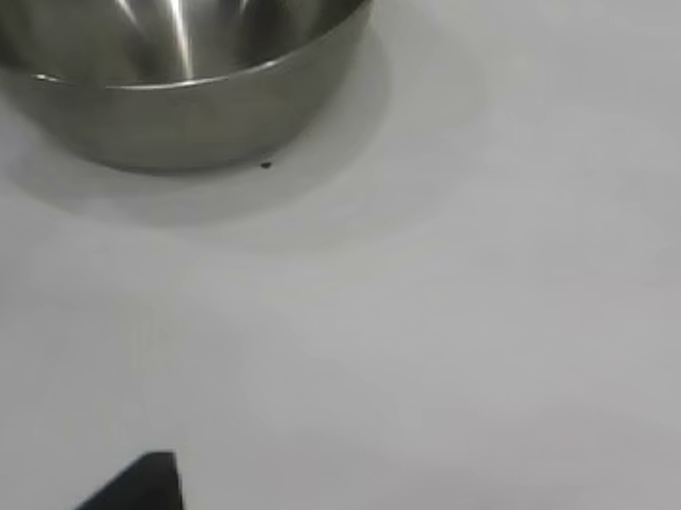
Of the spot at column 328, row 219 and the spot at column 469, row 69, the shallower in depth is the spot at column 328, row 219.
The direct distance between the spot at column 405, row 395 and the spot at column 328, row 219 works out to 10.3 cm.
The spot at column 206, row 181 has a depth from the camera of 47.4 cm.
